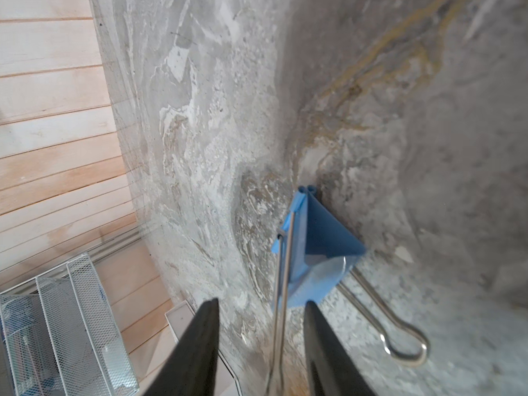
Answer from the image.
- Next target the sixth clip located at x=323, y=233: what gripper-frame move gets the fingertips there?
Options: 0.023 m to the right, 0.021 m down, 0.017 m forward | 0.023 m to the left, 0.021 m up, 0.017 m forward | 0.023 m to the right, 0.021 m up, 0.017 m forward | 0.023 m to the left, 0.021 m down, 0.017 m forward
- 0.023 m to the right, 0.021 m up, 0.017 m forward
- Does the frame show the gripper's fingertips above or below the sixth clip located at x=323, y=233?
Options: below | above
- below
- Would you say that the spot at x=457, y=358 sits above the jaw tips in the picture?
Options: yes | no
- no
